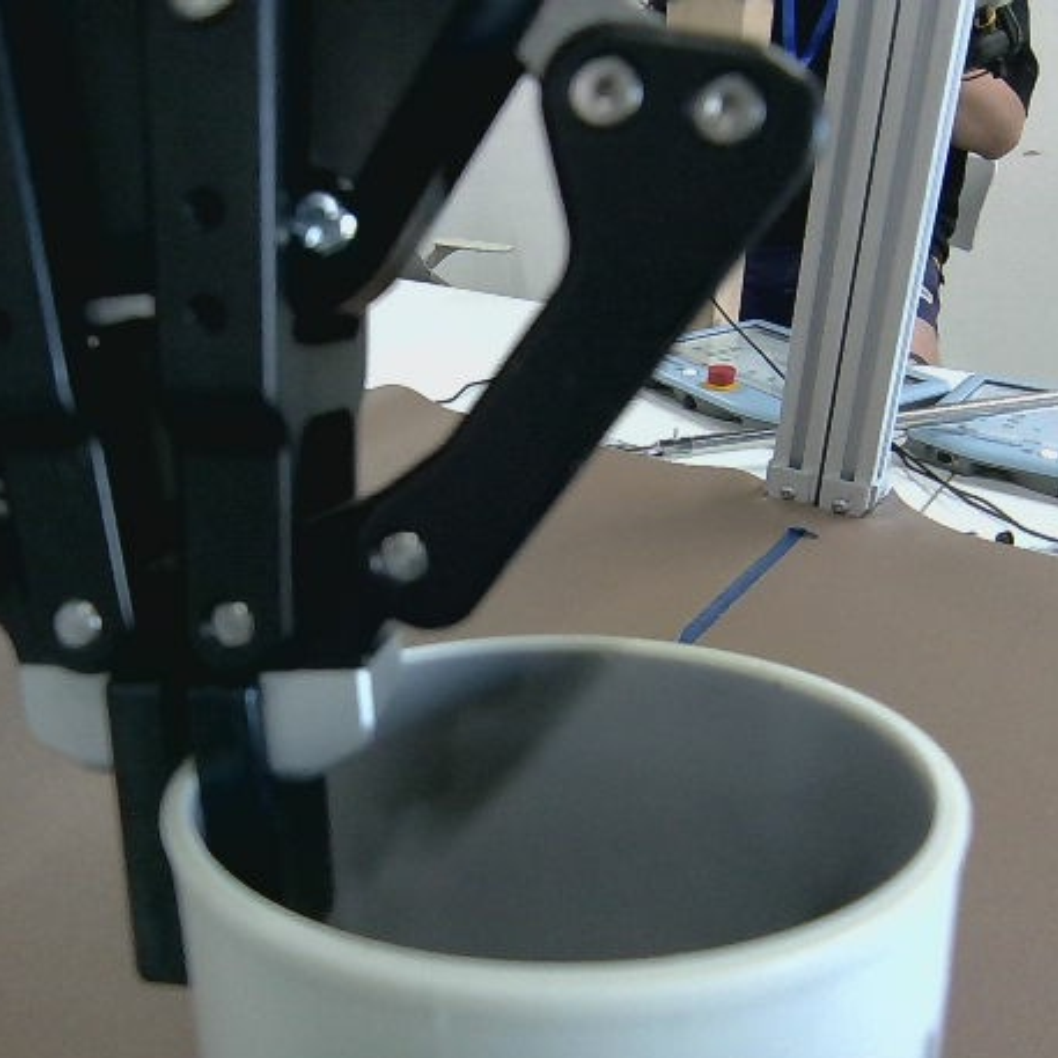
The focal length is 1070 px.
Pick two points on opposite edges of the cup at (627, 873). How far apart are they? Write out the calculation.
Real span ≈ 7.4 cm
Opposite edges: (174, 873), (959, 873)
Span in pixels = 959 - 174 = 785 px
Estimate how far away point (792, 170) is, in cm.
9.4
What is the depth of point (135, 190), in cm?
11.0
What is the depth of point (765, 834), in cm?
14.1
